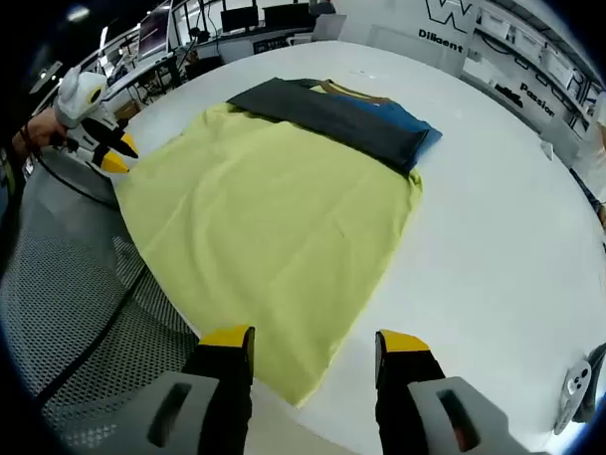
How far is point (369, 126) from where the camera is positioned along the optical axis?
25.5cm

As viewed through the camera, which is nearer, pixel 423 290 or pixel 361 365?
pixel 361 365

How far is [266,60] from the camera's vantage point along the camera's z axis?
0.52 meters

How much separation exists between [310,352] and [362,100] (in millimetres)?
368

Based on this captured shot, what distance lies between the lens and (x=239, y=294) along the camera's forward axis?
0.15 m

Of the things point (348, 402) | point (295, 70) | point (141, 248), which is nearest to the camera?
point (348, 402)

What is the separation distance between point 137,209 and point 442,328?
1.130 ft

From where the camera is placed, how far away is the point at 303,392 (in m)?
0.11

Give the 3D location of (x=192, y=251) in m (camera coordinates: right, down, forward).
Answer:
(-0.100, 0.021, 0.171)

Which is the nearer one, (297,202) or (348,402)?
(348,402)

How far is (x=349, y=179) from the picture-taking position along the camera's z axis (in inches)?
8.22

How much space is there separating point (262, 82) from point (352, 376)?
1.719 ft

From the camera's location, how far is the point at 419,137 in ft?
0.74

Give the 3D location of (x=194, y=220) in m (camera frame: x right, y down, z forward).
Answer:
(-0.108, -0.008, 0.189)

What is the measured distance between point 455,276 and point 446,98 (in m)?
0.51

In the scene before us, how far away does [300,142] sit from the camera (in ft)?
0.80

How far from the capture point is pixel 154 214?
0.20 meters

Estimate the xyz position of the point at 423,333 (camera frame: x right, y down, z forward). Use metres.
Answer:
(0.092, 0.081, 0.128)

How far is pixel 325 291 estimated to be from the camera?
0.494 feet

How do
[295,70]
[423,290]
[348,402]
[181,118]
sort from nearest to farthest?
[348,402], [423,290], [181,118], [295,70]

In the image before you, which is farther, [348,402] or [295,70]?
[295,70]

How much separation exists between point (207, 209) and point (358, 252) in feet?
0.49

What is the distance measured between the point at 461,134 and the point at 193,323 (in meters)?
0.47
